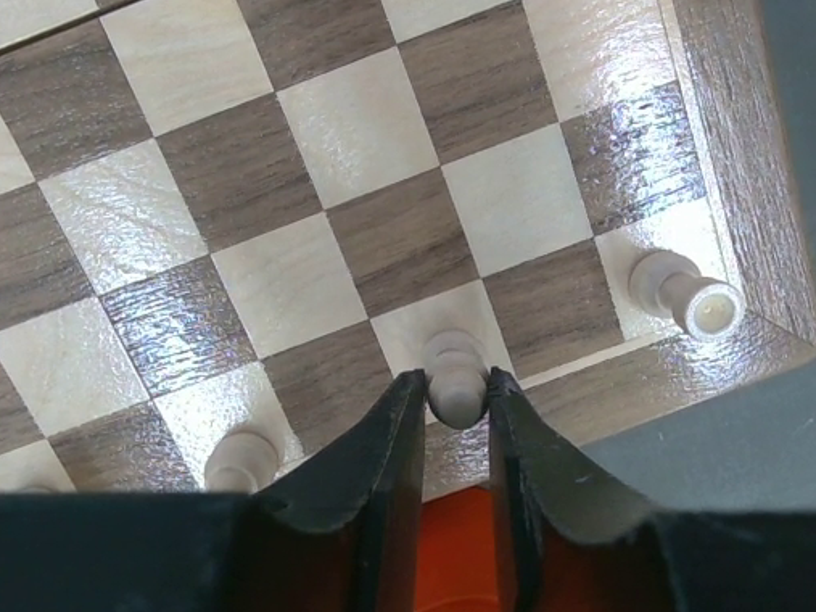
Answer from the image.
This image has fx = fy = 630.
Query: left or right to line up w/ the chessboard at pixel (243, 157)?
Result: Left
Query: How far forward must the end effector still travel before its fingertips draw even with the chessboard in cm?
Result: About 4.3 centimeters
